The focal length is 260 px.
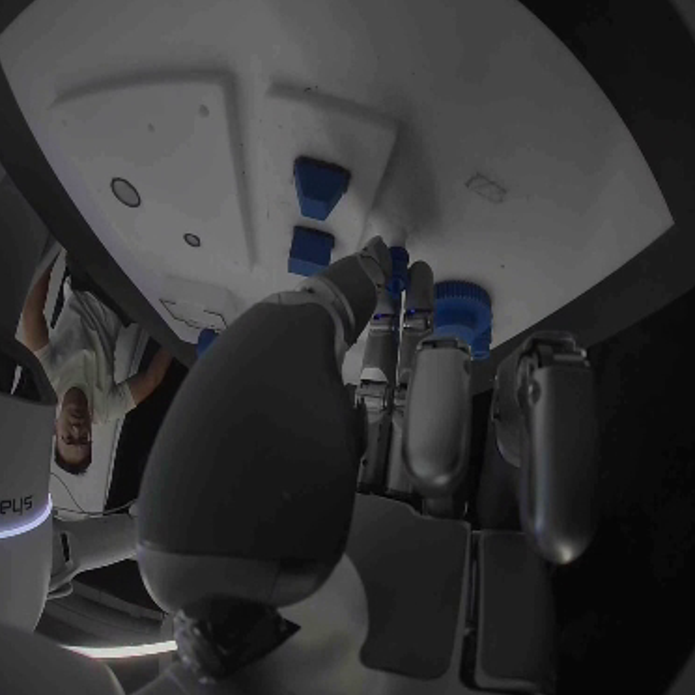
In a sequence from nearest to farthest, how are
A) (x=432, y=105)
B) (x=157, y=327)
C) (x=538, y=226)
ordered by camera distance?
(x=432, y=105) → (x=538, y=226) → (x=157, y=327)

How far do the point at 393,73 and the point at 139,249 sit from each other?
7.76 inches

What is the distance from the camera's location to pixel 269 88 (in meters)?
0.072

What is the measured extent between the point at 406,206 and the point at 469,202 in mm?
31

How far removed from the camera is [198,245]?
0.141 metres

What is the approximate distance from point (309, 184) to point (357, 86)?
3.5 centimetres

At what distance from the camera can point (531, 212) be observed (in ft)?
0.317

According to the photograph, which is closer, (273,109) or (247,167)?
(273,109)

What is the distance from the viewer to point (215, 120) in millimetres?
75

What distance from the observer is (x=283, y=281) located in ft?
0.547

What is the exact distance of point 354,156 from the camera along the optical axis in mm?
87

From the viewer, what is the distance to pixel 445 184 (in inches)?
3.89

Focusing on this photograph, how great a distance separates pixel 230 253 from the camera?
14.6 centimetres

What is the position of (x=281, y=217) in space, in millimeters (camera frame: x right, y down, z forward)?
(-33, -53, 119)

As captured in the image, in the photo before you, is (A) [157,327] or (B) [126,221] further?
(A) [157,327]

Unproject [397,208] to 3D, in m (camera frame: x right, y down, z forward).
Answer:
(0.025, -0.054, 0.115)

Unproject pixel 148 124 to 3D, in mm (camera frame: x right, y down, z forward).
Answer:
(-84, -77, 70)

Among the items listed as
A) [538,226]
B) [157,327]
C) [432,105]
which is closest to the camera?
[432,105]

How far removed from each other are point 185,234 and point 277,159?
83mm

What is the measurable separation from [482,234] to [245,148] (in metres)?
0.121

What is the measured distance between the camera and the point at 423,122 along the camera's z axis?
7.8 centimetres

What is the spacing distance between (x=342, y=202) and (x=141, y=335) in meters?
1.504

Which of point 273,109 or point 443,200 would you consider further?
point 443,200
